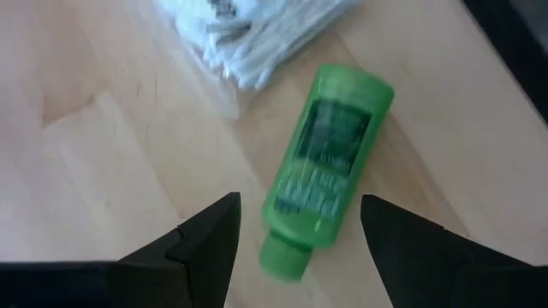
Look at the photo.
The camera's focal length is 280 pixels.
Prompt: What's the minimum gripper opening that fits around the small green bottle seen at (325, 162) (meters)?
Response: 0.035

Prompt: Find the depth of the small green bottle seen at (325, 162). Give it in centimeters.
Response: 12.0

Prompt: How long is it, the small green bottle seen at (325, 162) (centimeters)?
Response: 10.0

